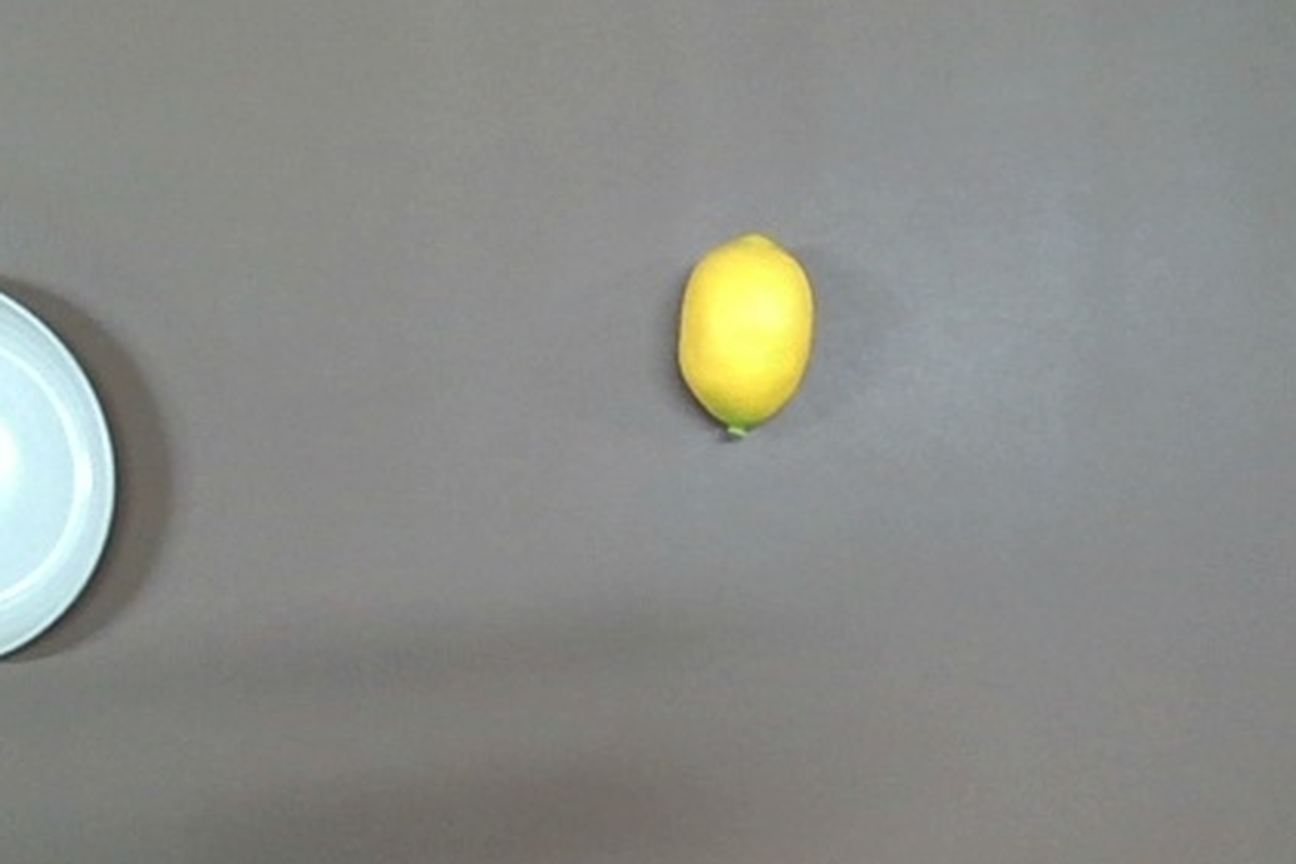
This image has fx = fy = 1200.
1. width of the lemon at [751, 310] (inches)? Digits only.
2.4
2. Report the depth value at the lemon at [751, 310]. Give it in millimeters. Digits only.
536
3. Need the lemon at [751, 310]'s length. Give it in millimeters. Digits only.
90
